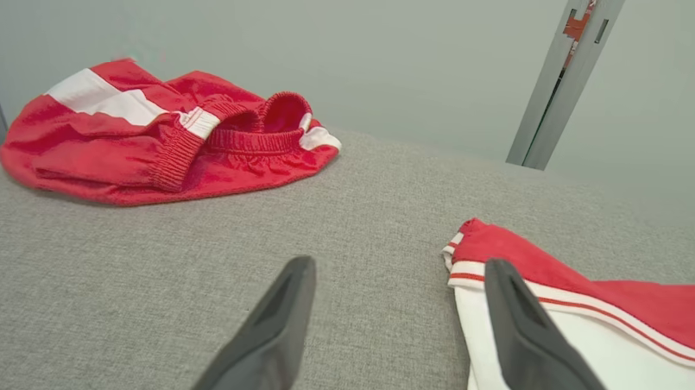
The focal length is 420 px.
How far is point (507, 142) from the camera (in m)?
0.744
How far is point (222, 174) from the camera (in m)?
0.306
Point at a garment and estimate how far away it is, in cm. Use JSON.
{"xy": [128, 140], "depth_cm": 28.9}
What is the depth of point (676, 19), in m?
0.608
